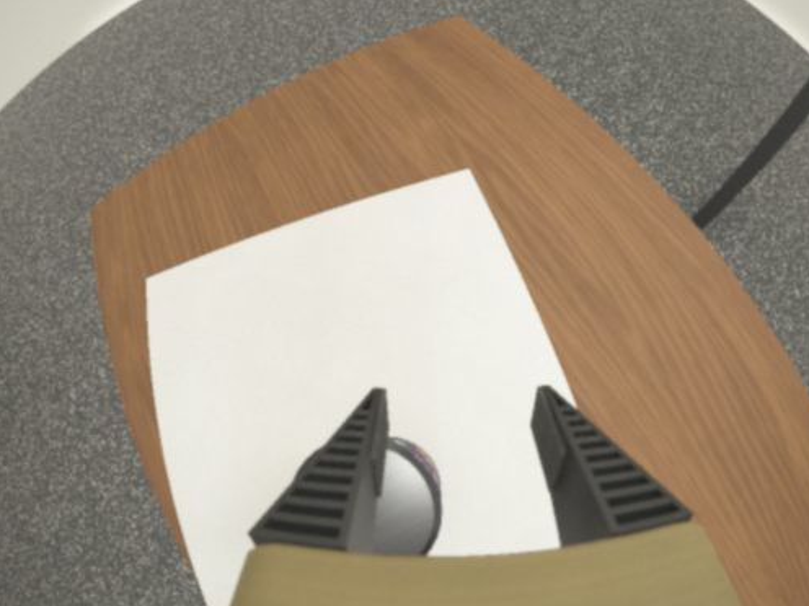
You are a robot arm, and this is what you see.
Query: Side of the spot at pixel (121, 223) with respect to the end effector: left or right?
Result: left
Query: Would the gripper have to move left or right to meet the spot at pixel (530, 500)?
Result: right
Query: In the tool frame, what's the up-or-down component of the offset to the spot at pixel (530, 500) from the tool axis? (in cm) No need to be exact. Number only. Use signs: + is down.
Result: 16
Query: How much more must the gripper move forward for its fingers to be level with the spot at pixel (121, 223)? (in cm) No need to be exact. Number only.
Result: 25
